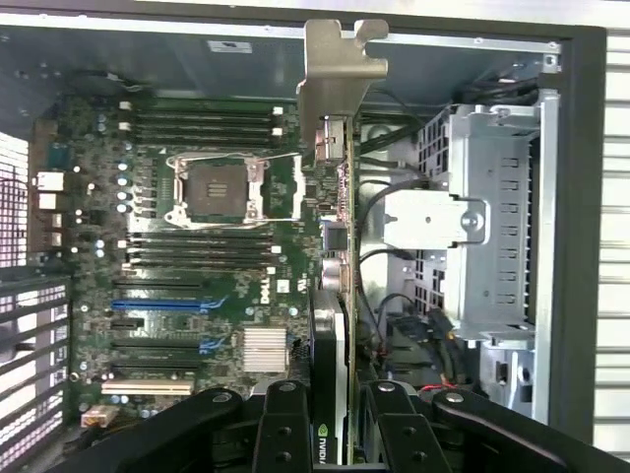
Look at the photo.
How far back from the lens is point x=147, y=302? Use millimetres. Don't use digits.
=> three hundred eighty-eight millimetres
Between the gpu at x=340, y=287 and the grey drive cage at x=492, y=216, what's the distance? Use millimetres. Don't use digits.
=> two hundred twenty-five millimetres
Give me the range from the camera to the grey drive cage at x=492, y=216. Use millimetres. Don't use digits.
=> three hundred twenty-two millimetres
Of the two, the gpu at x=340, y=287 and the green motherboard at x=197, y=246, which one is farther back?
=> the green motherboard
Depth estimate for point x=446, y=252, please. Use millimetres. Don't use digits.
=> three hundred twenty-five millimetres
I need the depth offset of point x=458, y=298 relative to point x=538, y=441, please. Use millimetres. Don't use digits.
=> two hundred forty-two millimetres
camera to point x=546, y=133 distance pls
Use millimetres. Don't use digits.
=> two hundred fifty-four millimetres
